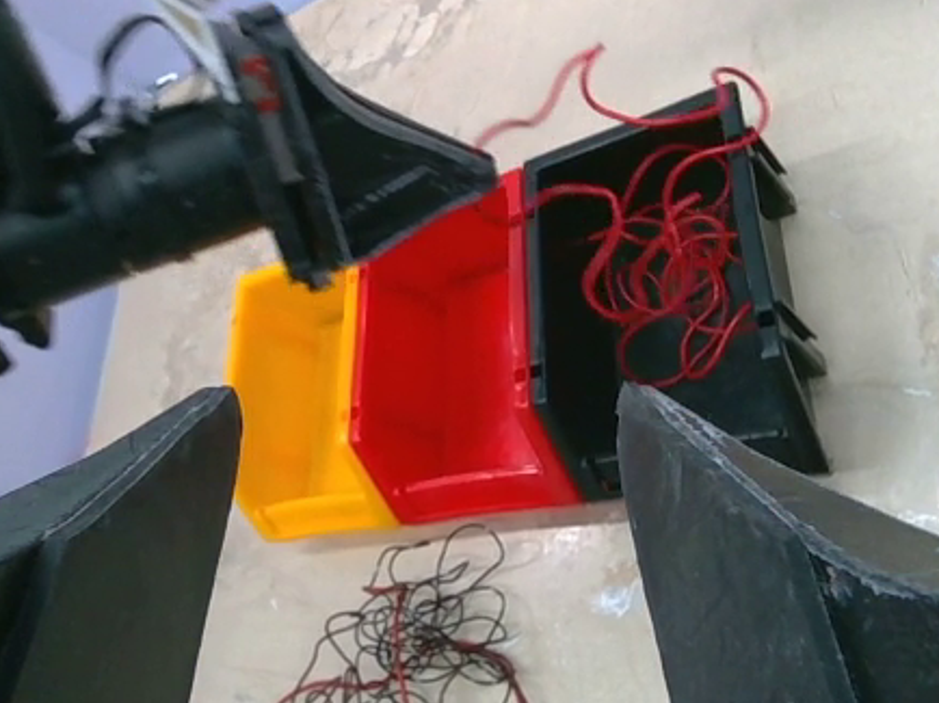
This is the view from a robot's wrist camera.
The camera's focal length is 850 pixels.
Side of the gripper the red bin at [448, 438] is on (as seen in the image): right
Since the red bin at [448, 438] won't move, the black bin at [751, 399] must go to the left in the image to meet it.
